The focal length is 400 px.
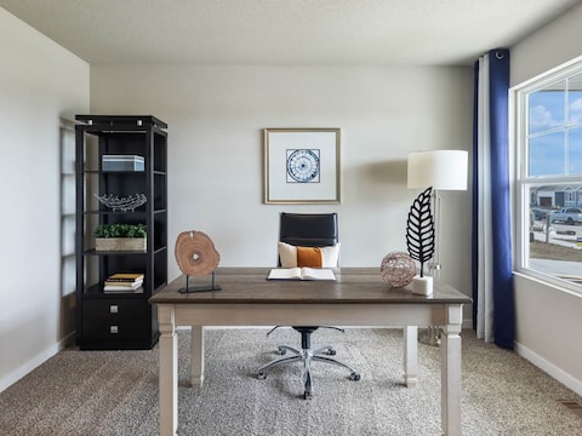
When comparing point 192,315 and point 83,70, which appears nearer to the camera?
point 192,315

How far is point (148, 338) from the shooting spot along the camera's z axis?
10.7ft

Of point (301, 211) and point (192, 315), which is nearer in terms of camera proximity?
point (192, 315)

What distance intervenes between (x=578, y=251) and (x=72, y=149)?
4.04 meters

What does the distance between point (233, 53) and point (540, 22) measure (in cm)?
236

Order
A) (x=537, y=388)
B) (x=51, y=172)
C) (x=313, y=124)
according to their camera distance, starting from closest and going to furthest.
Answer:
(x=537, y=388) → (x=51, y=172) → (x=313, y=124)

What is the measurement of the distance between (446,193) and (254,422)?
2.73 meters

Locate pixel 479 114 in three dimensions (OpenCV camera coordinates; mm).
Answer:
(1669, -918, 3493)

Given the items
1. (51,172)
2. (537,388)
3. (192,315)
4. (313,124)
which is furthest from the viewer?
(313,124)

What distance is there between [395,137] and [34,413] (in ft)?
11.4

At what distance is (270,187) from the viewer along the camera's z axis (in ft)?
12.5

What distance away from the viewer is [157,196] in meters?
3.74

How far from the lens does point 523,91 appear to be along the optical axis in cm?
326

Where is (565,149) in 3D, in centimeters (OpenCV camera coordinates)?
(195, -49, 280)

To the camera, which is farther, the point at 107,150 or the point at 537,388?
the point at 107,150

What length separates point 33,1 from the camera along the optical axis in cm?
254

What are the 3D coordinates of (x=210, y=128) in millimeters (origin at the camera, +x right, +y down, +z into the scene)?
(-769, -852, 3786)

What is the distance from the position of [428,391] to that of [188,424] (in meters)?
1.49

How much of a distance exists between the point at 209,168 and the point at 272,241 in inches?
36.3

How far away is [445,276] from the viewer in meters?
3.81

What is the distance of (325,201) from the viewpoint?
12.5ft

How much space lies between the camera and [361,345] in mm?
3350

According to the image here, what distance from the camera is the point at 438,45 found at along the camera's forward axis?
325 cm
